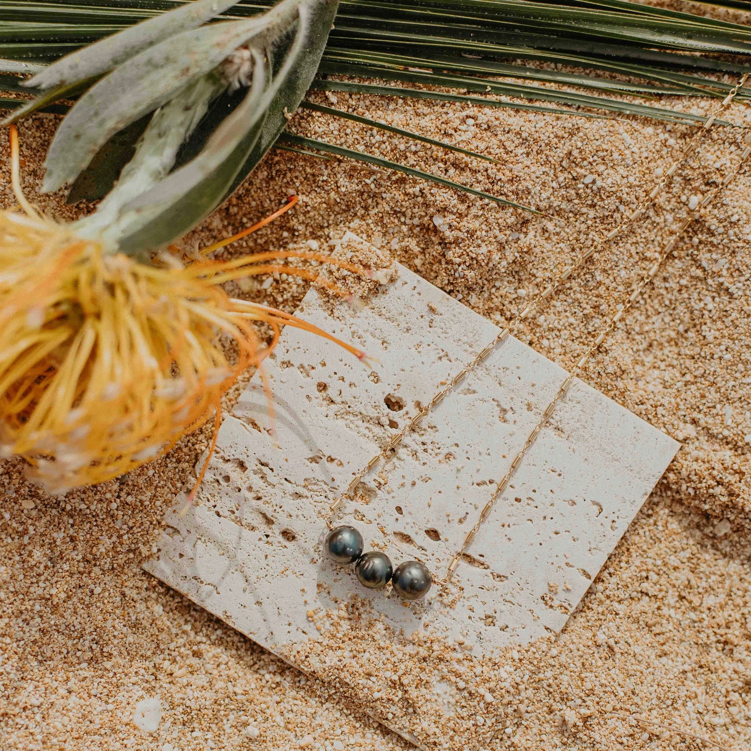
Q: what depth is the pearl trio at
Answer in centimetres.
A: roughly 23.8 cm
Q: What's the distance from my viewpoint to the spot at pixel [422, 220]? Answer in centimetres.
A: roughly 24.8 cm
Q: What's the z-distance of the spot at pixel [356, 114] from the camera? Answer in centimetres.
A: roughly 24.4 cm
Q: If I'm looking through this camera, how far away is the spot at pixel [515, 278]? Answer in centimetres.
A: roughly 25.3 cm
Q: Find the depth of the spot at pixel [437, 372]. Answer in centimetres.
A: roughly 24.8 cm
